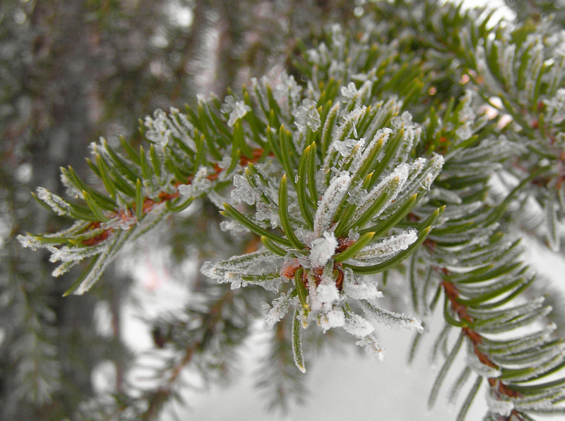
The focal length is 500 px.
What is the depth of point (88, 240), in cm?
10.9
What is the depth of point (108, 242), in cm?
11.0
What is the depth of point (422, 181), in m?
0.097
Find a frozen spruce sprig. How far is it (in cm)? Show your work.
Pixel: (329, 223)
Edges: (297, 366), (363, 107)
Size in the image = sqrt((363 - 297)^2 + (366 - 107)^2) = 267 px
Real size ≈ 5.0 cm
Distance = focal length * real size / size in the image = 500 * 5.0 / 267 = 9.4 cm
